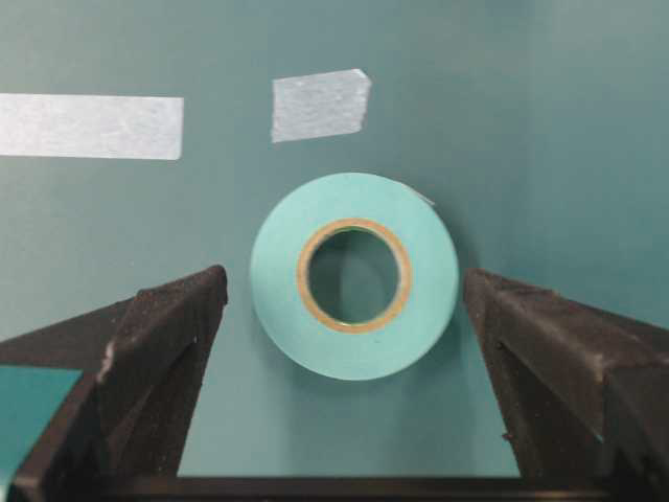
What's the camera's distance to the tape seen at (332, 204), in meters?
It's about 0.176 meters away.
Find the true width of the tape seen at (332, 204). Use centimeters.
My estimate is 5.4 centimeters.
